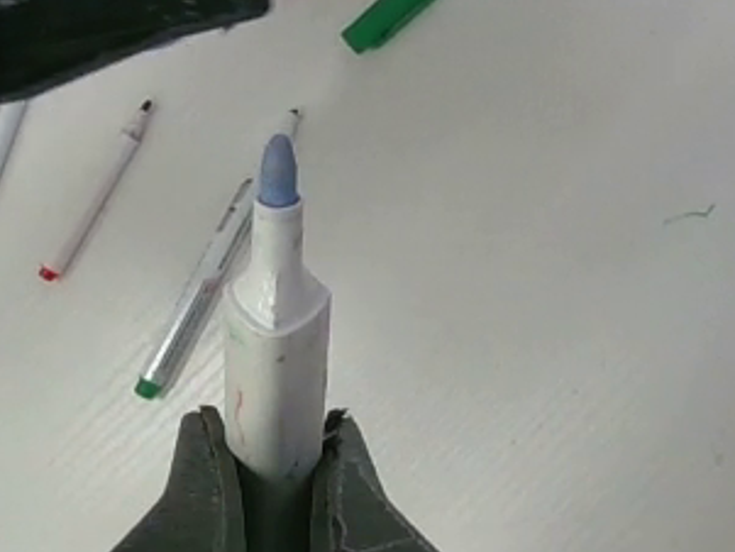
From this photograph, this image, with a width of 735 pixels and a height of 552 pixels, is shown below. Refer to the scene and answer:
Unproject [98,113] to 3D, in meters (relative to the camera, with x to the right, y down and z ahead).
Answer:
(-0.116, -0.070, 0.407)

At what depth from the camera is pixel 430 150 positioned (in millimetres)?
366

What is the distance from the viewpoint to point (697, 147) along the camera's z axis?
0.341 metres

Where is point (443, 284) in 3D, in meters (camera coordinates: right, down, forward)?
(0.028, 0.003, 0.359)

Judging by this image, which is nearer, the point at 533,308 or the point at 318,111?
the point at 533,308

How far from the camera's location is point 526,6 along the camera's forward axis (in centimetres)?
36.2

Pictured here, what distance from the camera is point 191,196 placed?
39.1 cm

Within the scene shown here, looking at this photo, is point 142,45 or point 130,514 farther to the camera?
point 130,514

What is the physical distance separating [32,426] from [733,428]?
277 mm

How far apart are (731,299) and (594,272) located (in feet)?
0.150

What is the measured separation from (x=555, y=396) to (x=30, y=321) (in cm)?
22.3

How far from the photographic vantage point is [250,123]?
1.269 feet

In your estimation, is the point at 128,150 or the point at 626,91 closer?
the point at 626,91

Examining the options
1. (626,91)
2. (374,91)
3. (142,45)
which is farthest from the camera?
(374,91)

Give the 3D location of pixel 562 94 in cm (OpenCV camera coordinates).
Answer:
(7.0, -6.6, 35.5)

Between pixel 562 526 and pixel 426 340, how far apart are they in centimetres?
8.2

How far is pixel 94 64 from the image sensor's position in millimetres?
228

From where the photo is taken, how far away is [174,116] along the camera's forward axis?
397 millimetres

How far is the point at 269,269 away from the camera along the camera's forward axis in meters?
0.106

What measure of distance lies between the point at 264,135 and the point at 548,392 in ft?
0.490

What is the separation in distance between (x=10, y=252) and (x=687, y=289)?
278 mm

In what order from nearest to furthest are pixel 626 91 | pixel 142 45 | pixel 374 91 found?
pixel 142 45 < pixel 626 91 < pixel 374 91

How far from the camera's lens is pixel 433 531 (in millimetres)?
349
